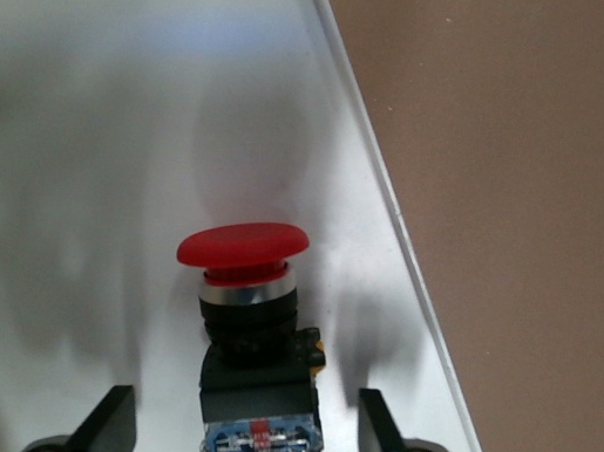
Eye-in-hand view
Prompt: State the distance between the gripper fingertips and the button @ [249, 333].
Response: Something like 4.4 centimetres.

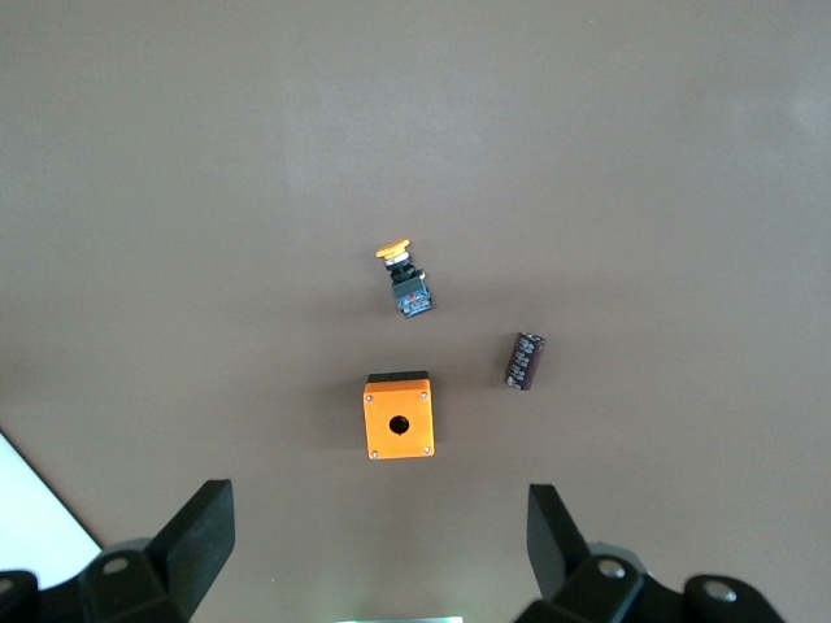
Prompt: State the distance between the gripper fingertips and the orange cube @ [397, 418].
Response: Something like 39.6 centimetres.

